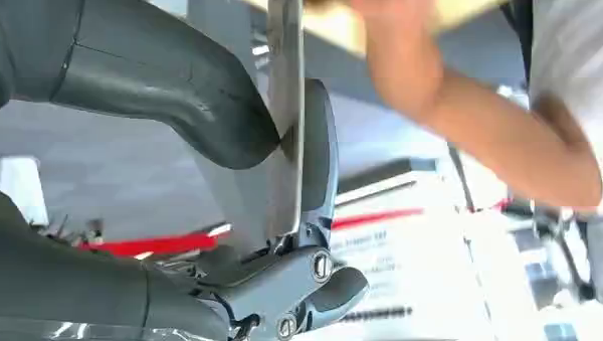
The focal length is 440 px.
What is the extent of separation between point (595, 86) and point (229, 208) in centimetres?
88.7

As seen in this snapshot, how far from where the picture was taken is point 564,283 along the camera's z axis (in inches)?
72.26

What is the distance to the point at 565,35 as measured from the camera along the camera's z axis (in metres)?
0.687

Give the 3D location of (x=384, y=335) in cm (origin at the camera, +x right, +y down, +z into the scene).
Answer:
(96.3, 193.1, 511.6)

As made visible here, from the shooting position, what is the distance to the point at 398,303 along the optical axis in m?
5.106

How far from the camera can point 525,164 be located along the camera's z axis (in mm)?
639

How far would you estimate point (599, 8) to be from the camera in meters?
0.660

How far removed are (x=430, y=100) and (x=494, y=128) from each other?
0.353 ft

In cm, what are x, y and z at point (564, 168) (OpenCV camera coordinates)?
(37.6, -0.3, 64.5)

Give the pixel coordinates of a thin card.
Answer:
[286, 82]

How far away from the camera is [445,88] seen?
59.5cm

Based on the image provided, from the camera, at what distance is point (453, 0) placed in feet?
1.914

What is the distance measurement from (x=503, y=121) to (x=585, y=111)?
0.141 m

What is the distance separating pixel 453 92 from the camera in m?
0.599
